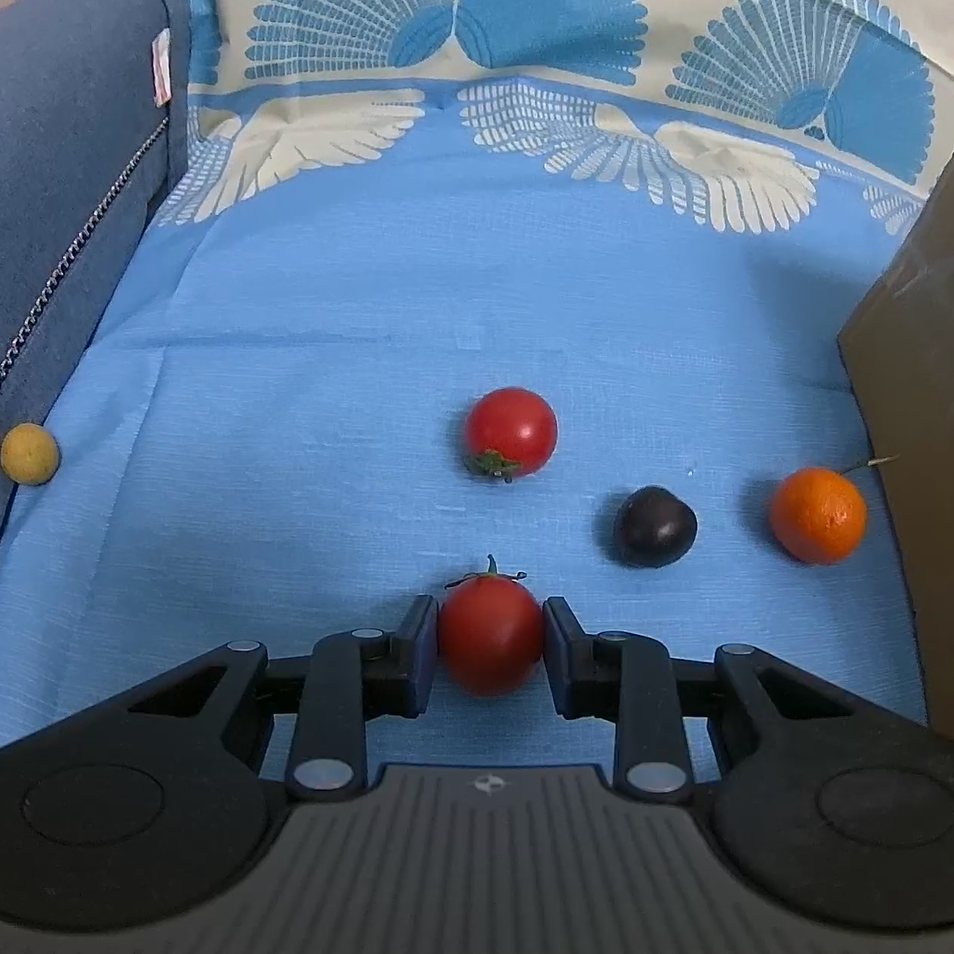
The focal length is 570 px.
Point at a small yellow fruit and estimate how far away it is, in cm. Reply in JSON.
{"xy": [29, 454], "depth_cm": 17.5}
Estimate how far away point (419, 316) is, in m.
0.235
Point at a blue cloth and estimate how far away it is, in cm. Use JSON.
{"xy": [327, 285], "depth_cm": 23.7}
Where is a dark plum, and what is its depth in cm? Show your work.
Position in the image: (655, 526)
Endpoints: (655, 486), (655, 567)
Size in the image = 567 − 486 = 81 px
Actual size ≈ 2.8 cm
Depth = focal length × actual size ÷ size in the image = 570 × 2.8 ÷ 81 = 19.7 cm
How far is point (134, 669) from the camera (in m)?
0.153
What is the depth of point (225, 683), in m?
0.078
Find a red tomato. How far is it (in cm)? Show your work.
Position in the image: (511, 433)
Endpoints: (463, 424), (556, 442)
Size in the image = √((556 − 463)² + (442 − 424)²) = 95 px
Actual size ≈ 3.2 cm
Depth = focal length × actual size ÷ size in the image = 570 × 3.2 ÷ 95 = 19.2 cm
